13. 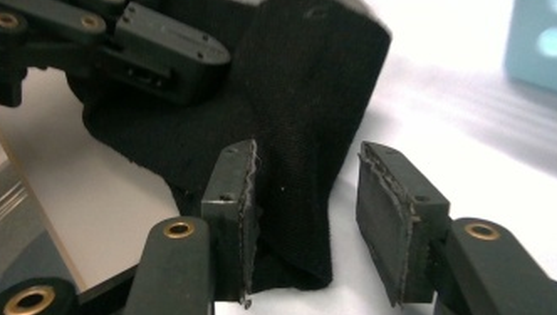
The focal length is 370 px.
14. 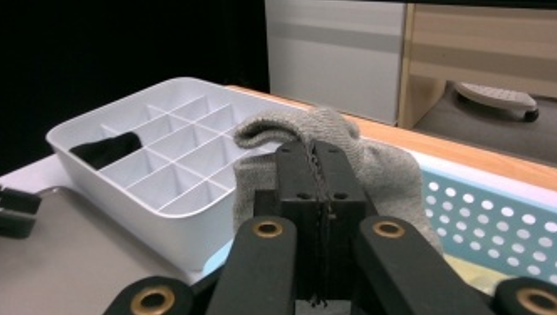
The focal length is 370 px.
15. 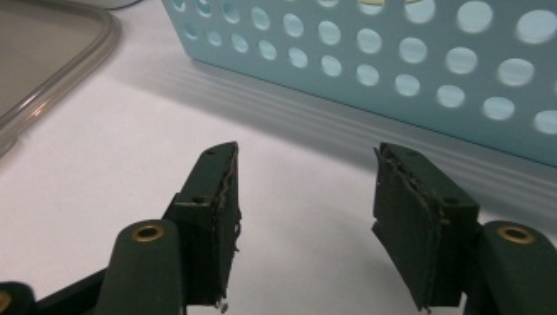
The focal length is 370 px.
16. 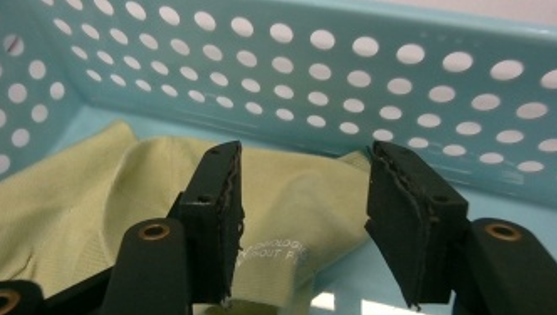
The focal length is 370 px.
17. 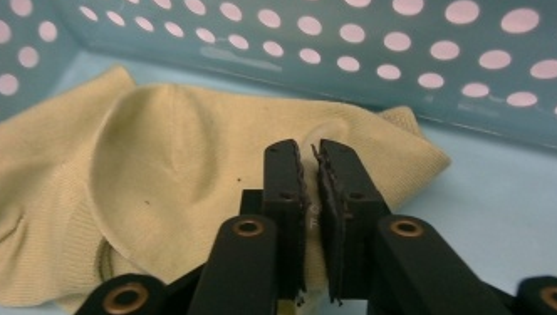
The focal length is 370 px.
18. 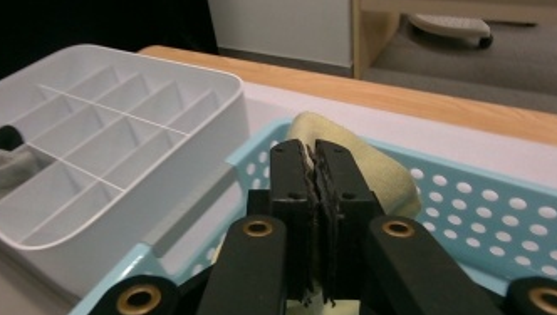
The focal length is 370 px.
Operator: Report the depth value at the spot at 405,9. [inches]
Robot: 53.5 in.
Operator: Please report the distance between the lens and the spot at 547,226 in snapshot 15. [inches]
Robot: 4.5 in.
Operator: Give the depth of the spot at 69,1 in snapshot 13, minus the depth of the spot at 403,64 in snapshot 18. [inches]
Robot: -60.9 in.
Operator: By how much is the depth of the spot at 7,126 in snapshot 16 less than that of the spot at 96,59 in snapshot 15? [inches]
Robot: 1.5 in.
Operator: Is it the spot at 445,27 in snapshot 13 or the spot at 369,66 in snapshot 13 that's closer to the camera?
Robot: The spot at 369,66 in snapshot 13.
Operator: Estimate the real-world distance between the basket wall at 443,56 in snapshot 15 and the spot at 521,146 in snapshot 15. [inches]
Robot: 1.7 in.
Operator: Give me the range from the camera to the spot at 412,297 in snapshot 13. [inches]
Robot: 2.8 in.
